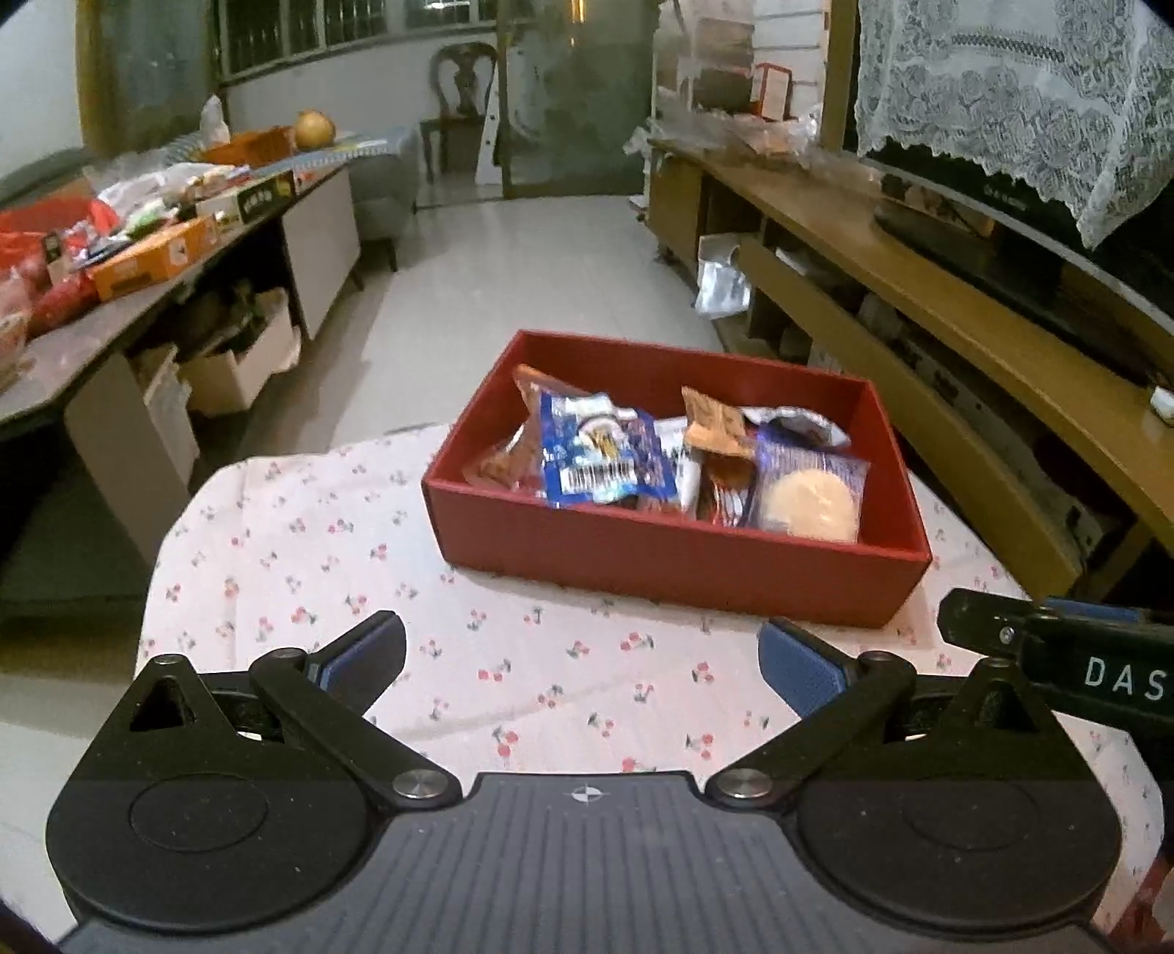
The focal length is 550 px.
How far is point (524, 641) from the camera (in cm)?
29.6
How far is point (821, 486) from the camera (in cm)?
29.4
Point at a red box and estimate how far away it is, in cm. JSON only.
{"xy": [588, 548], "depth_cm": 29.5}
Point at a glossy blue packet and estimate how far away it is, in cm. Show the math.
Location: (601, 452)
Endpoints: (542, 450), (659, 443)
Size in pixels = sqrt((659 - 542)^2 + (450 - 443)^2) = 117 px
Physical size ≈ 6.6 cm
Depth = focal length * physical size / size in pixels = 550 * 6.6 / 117 = 31.0 cm
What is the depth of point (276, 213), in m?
0.75
